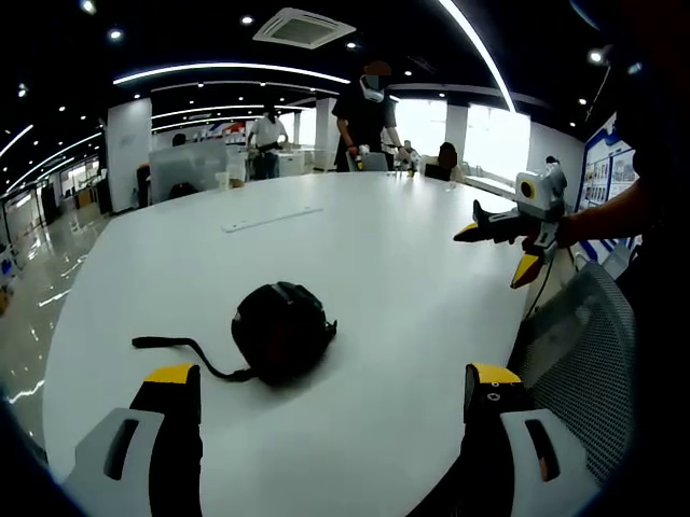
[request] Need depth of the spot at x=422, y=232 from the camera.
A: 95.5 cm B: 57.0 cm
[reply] B
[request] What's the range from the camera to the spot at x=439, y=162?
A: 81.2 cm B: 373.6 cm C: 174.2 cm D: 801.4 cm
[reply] C
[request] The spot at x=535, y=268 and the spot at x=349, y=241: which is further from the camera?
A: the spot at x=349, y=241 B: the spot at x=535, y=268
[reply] A
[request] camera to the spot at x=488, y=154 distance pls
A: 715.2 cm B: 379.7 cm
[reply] B
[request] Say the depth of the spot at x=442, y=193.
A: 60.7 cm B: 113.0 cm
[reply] B
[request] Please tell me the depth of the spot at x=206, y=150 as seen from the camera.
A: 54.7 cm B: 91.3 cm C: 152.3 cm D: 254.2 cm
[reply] B
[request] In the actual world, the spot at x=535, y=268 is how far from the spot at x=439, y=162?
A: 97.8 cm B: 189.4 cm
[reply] B
